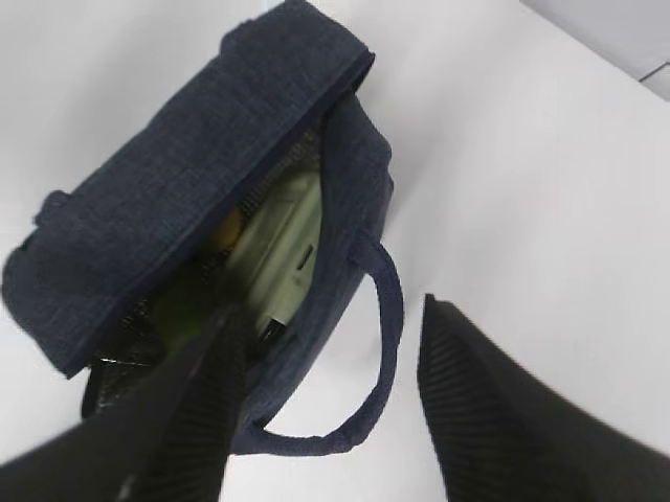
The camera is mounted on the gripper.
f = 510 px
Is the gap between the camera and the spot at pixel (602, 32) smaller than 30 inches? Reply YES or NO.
YES
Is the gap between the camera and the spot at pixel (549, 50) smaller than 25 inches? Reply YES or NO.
YES
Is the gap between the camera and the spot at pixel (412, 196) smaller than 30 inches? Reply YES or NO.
YES
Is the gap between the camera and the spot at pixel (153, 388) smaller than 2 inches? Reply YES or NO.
NO
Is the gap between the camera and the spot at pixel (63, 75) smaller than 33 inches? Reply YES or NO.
YES
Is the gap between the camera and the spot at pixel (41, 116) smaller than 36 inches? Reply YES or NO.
YES
